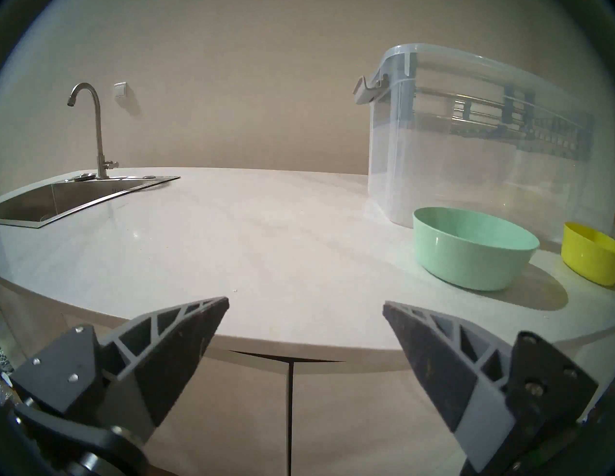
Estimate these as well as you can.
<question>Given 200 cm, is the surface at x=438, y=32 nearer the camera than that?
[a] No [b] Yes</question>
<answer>[b]</answer>
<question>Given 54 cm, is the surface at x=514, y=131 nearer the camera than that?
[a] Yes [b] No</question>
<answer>[a]</answer>
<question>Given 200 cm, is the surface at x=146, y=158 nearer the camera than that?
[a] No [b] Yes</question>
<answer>[b]</answer>
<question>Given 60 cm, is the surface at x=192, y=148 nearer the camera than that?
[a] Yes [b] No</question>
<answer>[b]</answer>
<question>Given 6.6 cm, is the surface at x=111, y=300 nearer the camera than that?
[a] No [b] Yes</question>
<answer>[a]</answer>
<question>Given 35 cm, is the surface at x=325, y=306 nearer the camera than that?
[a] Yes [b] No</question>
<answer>[a]</answer>
